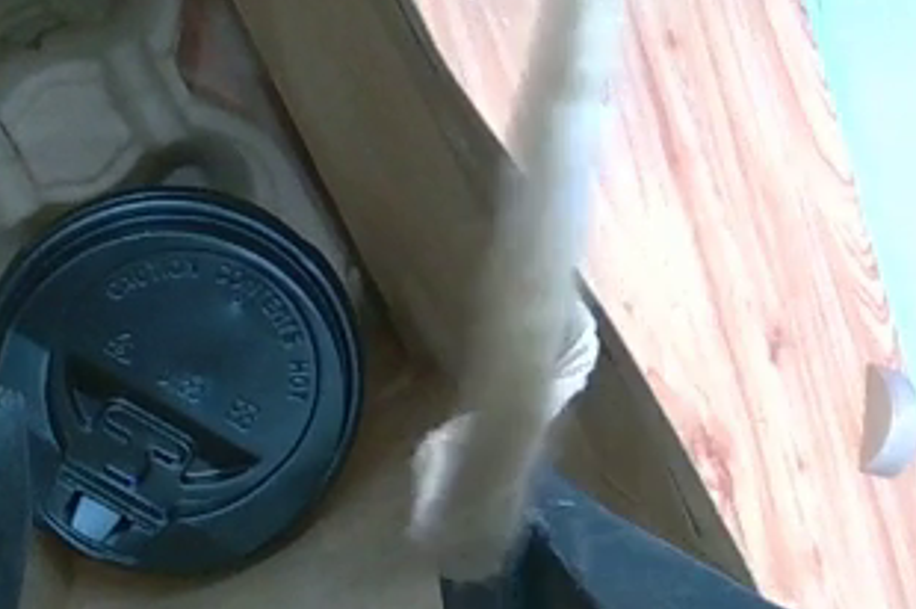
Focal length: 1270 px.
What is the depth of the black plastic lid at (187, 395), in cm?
27.9
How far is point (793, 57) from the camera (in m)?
0.613
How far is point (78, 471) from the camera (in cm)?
27.7
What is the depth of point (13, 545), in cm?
14.0
